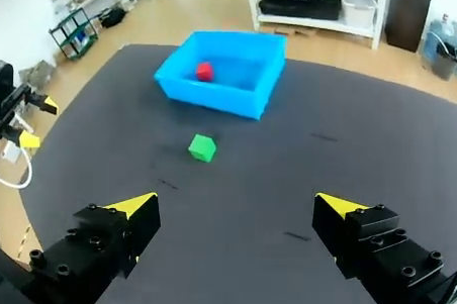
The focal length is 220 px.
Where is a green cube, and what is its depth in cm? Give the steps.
Pixel: (201, 147)
Edges: (192, 142), (214, 153)
Size in the image = √((214 - 192)² + (153 - 142)²) = 25 px
Actual size ≈ 3.9 cm
Depth = focal length × actual size / size in the image = 220 × 3.9 / 25 = 34.3 cm
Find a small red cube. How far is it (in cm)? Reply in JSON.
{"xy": [204, 69], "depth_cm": 44.3}
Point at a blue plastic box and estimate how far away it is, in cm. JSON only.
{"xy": [247, 60], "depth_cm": 47.6}
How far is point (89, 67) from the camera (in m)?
2.31
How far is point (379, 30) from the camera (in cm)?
135.9
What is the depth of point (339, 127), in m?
0.34
